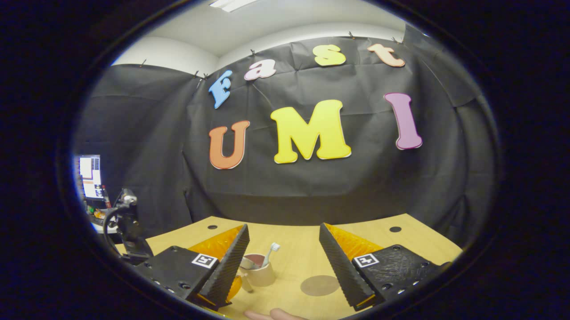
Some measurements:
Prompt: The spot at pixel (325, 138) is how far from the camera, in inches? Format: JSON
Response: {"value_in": 24.3}

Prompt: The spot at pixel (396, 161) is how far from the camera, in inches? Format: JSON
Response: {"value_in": 18.5}

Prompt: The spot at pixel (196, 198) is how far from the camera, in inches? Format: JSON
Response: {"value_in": 32.4}

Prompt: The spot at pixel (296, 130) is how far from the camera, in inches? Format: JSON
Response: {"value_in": 26.7}

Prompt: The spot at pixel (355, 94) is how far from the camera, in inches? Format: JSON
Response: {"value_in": 22.5}

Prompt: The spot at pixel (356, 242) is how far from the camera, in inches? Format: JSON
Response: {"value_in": 3.5}

